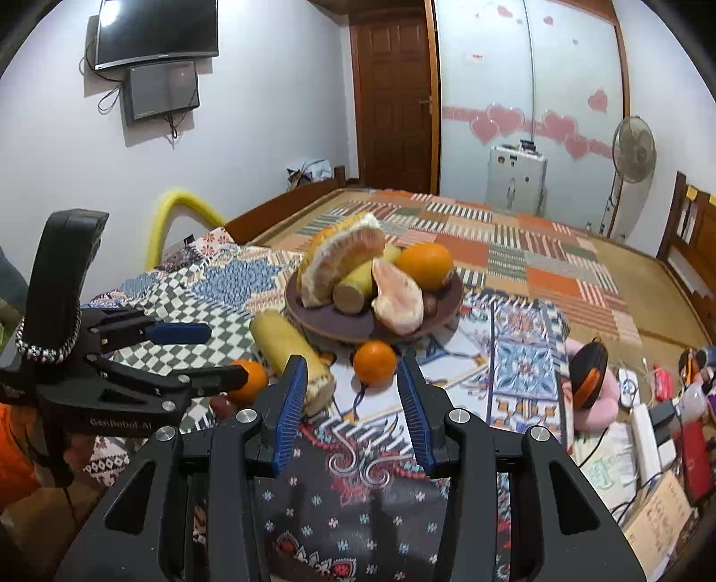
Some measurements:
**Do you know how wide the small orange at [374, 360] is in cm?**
3.4

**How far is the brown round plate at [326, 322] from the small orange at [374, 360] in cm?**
8.0

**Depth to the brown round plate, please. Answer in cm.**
26.8

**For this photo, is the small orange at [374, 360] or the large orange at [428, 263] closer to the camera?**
small orange

